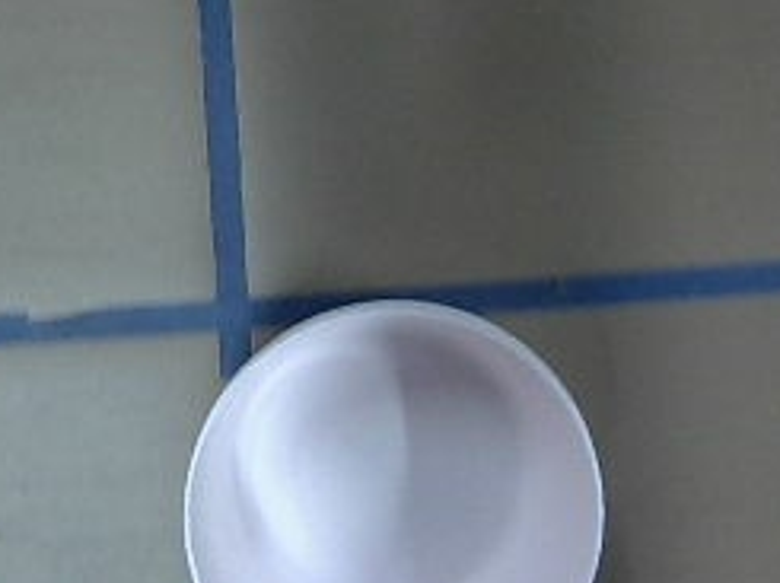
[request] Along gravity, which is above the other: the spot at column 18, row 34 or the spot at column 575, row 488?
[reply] spot at column 575, row 488
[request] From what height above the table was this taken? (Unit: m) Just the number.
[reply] 0.450
